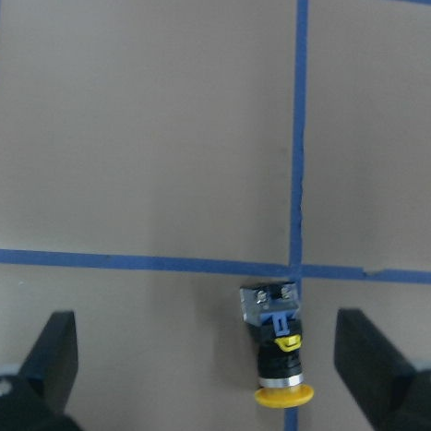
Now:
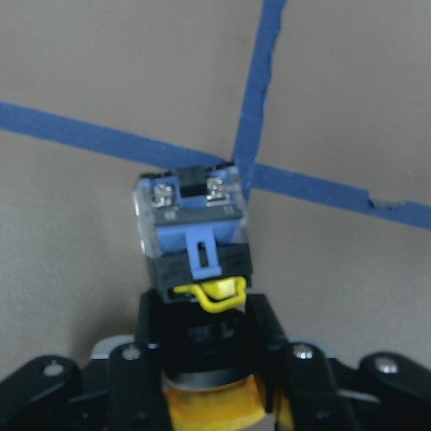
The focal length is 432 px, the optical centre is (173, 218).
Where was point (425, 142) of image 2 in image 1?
[389, 235]
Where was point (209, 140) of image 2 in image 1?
[276, 257]
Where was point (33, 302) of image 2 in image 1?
[206, 353]
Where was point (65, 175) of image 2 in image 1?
[209, 288]
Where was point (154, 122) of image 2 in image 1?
[247, 253]
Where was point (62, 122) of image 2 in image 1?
[203, 261]
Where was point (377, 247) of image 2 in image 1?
[372, 297]
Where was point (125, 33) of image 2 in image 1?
[225, 210]
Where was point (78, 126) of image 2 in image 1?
[212, 262]
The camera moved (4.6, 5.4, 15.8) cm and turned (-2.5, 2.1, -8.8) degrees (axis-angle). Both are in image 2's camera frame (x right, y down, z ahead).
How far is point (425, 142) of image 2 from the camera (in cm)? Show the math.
In image 1: (389, 235)
Lens distortion: small
Corrected for the turn = (389, 235) rotated by (2.5, -2.1, 8.8) degrees = (366, 247)
Disparity in y = 247 - 142 = 105 px
Pixels from centre = 247 - 218 = 29 px
Depth = (focal length · move down - pixels from centre · move ahead) / disparity = (432 · 5.4 - 29 · 15.8) / 105 = (2332.8 - 458.2) / 105 = 1874.6 / 105 = 17.9 cm
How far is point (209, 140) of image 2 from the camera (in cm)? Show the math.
In image 1: (276, 257)
Lens distortion: small
Corrected for the turn = (276, 257) rotated by (2.5, -2.1, 8.8) degrees = (253, 252)
Disparity in y = 252 - 140 = 112 px
Pixels from centre = 252 - 218 = 34 px
Depth = (focal length · move down - pixels from centre · move ahead) / disparity = (432 · 5.4 - 34 · 15.8) / 112 = (2332.8 - 537.2) / 112 = 1795.6 / 112 = 16.0 cm
